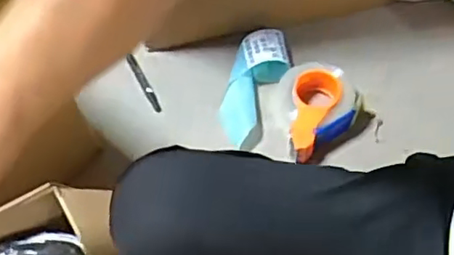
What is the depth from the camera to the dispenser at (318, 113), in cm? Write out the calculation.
Opposite edges: (290, 153), (361, 100)
Real size parallel to the image plane ≈ 15.2 cm
Size in the image = √((361 - 290)² + (153 - 100)²) = 89 px
Focal length ≈ 580 px
Depth = focal length · real size / size in the image = 580 · 15.2 / 89 = 99.1 cm
